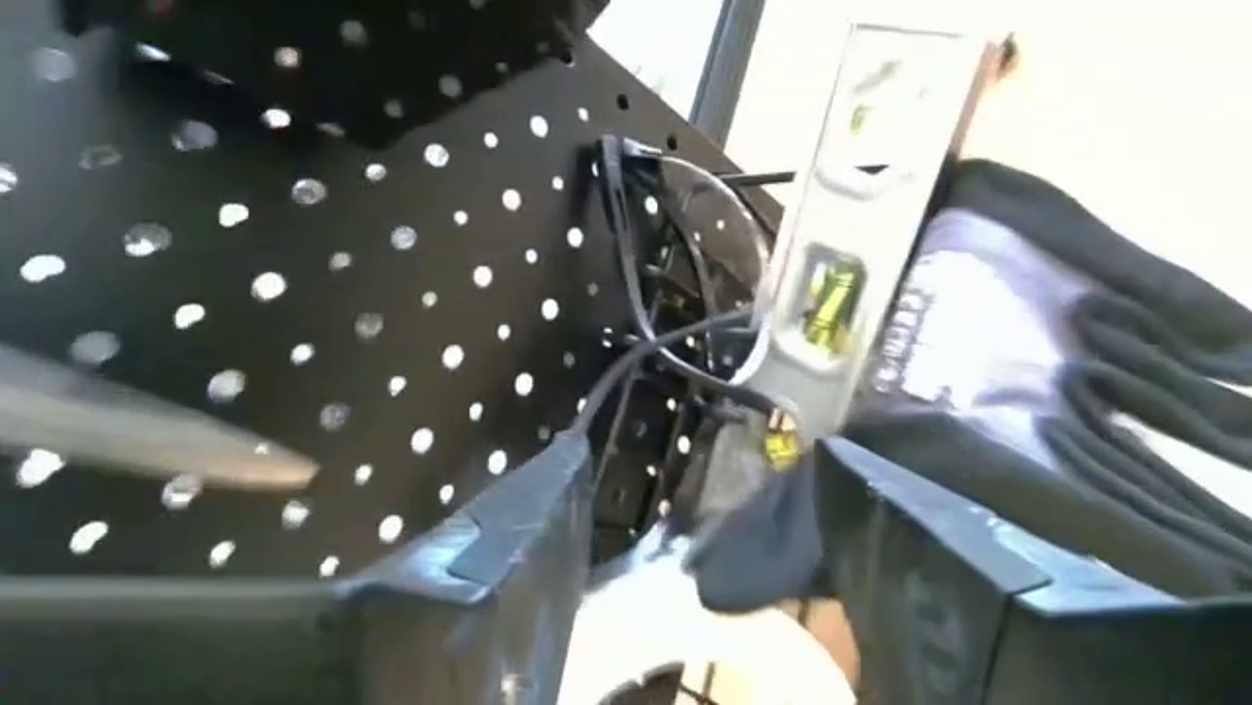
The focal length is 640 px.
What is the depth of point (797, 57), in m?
0.37
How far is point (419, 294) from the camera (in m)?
0.18
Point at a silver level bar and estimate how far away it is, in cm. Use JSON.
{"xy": [910, 67], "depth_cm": 16.5}
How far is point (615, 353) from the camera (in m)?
0.23
